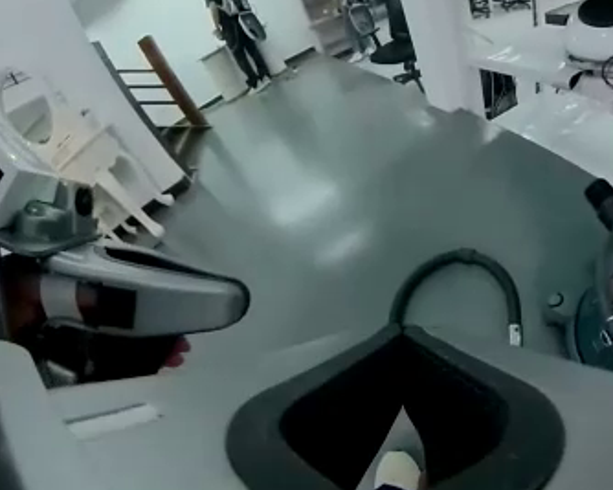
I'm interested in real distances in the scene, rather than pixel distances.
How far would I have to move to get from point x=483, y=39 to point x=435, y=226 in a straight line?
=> roughly 99.8 cm
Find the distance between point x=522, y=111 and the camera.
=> roughly 109.5 cm
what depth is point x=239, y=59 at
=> roughly 330.4 cm
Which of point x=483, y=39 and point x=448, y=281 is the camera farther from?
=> point x=483, y=39
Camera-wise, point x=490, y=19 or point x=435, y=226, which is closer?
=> point x=435, y=226
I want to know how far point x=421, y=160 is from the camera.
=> roughly 109.3 cm
